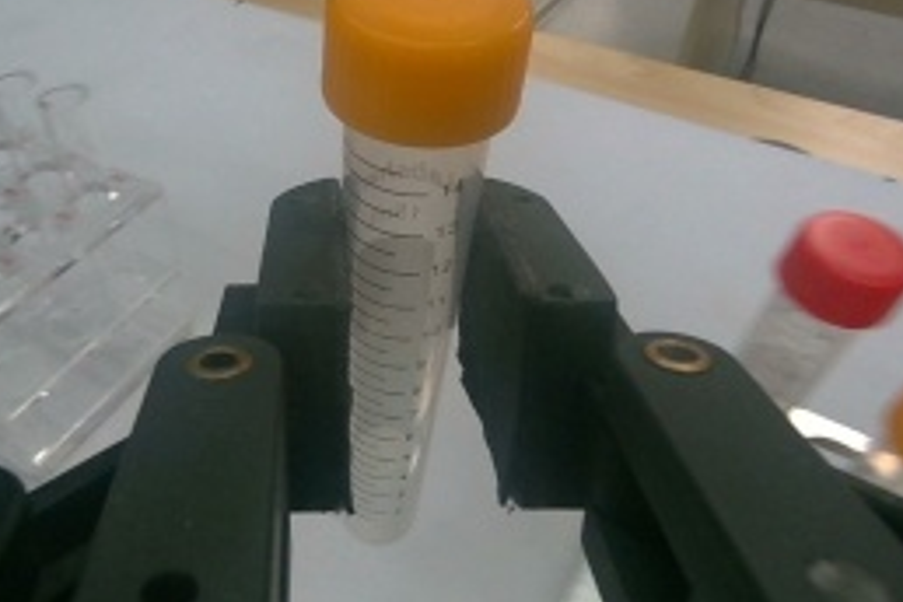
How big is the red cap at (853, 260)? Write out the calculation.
Physical span: about 2.1 cm
Endpoints: (815, 317), (878, 223)
Span in the image = sqrt((878 - 815)^2 + (317 - 223)^2) = 113 px
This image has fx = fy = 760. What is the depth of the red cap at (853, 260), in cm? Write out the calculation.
Depth = focal length * physical span / span in the image = 760 * 2.1 / 113 = 14.1 cm
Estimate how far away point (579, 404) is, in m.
0.080
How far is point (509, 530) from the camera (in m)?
0.237
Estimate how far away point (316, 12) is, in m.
0.561
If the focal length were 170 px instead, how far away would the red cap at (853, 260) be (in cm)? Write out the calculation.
Depth = focal length * physical span / span in the image = 170 * 2.1 / 113 = 3.2 cm
